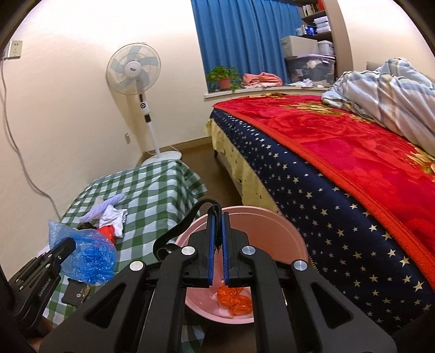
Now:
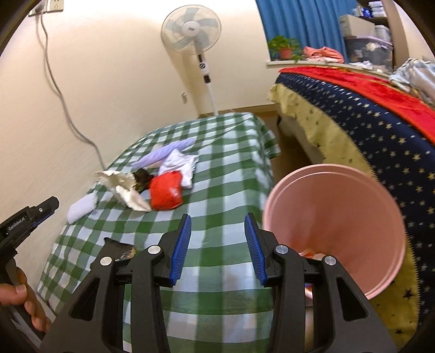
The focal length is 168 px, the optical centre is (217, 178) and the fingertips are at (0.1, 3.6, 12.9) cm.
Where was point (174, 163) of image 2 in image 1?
[108, 217]
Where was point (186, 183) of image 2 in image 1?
[118, 234]
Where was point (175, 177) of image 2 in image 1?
[109, 230]
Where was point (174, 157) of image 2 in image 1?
[108, 212]
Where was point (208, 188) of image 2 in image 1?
[133, 237]
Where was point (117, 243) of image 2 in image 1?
[77, 282]
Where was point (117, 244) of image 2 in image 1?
[77, 283]
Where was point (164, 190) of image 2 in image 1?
[102, 241]
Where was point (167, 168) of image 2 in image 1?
[104, 221]
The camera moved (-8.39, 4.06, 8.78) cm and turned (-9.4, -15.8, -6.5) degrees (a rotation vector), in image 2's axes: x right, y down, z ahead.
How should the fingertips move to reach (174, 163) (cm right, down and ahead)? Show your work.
Match in image 1: (108, 217)
Lens distortion: too large to triangulate
Depth by eye ≈ 33.5 cm
Right of the camera ≈ -8.9 cm
Down from the camera ≈ -3.1 cm
Offset = (right, down, depth) - fingertips = (-8.9, -3.1, 33.5) - (0.1, 3.6, 12.9) = (-9.0, -6.7, 20.6) cm
Would the fingertips close on that exact spot? no
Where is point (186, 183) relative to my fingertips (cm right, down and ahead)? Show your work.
Match in image 1: (118, 234)
Lens distortion: too large to triangulate
Depth by eye ≈ 30.5 cm
Right of the camera = (x - centre x) × depth / focal length = (186 - 217) × 30.5 / 168 = -5.6 cm
Down from the camera = (y - centre y) × depth / focal length = (183 - 178) × 30.5 / 168 = 0.9 cm
Offset = (right, down, depth) - fingertips = (-5.6, 0.9, 30.5) - (0.1, 3.6, 12.9) = (-5.7, -2.7, 17.6) cm
Would the fingertips close on that exact spot? no
